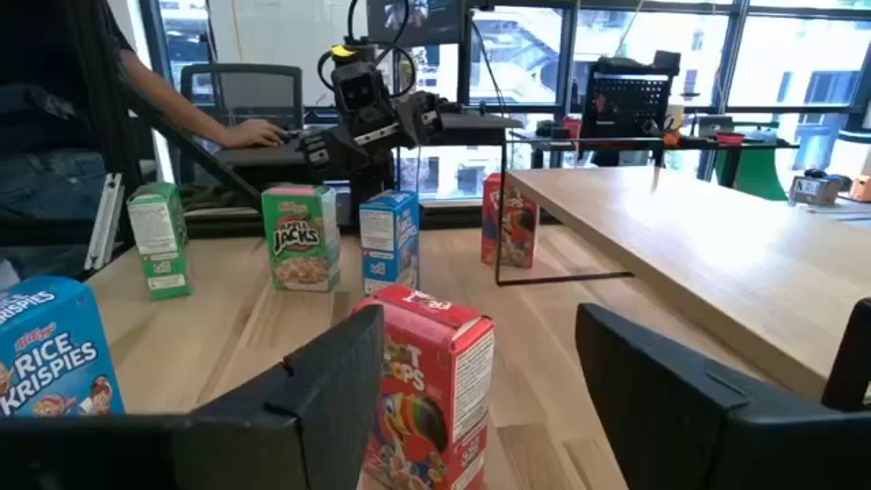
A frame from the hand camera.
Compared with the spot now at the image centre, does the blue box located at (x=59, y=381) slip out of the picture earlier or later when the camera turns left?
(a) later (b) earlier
a
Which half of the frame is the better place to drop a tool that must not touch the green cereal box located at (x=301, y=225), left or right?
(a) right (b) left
a
